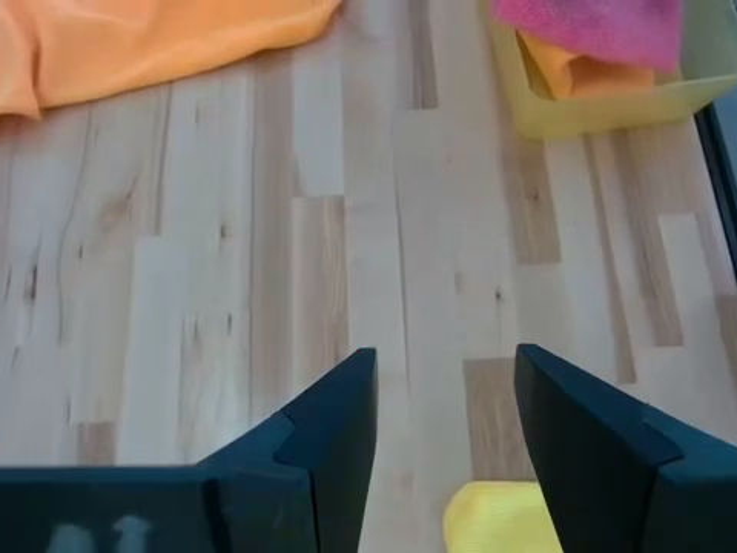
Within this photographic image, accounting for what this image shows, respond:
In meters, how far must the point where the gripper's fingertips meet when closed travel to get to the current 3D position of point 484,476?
0.285

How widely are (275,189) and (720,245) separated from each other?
377 millimetres

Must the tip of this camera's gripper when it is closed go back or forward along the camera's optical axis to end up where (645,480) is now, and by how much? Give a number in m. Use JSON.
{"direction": "back", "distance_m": 0.052}

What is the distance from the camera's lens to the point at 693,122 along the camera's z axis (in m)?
0.428

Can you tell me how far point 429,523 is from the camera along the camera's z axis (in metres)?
0.349

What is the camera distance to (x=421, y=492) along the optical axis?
0.355 meters

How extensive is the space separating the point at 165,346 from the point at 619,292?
363 mm

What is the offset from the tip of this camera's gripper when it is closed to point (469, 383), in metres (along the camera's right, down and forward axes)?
(0.060, 0.061, 0.267)

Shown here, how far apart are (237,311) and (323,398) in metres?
0.337

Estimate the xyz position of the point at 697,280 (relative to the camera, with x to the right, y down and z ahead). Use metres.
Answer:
(0.268, 0.003, 0.387)

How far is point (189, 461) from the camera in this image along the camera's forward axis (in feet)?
1.216

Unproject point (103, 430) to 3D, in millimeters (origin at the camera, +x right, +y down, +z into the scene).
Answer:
(-198, 116, 380)

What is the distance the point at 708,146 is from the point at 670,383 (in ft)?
0.708

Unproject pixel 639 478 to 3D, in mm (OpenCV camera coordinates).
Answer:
(33, 25, 58)

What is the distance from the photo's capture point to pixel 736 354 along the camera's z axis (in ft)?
1.211

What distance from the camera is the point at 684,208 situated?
0.405 meters

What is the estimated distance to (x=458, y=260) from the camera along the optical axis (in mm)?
404

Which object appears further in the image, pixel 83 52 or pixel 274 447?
pixel 83 52

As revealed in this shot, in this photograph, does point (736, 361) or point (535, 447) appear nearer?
point (535, 447)

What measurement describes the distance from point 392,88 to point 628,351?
30.3cm

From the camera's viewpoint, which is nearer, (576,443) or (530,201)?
(576,443)

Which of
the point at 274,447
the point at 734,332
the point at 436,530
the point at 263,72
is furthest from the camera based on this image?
the point at 263,72

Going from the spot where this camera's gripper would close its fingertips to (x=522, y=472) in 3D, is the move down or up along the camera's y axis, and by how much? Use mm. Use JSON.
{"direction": "down", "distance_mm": 123}

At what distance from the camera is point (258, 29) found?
1.520 feet

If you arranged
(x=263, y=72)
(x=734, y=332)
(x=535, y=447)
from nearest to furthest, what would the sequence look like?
(x=535, y=447), (x=734, y=332), (x=263, y=72)

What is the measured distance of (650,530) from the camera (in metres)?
0.057

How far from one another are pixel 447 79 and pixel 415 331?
0.774ft
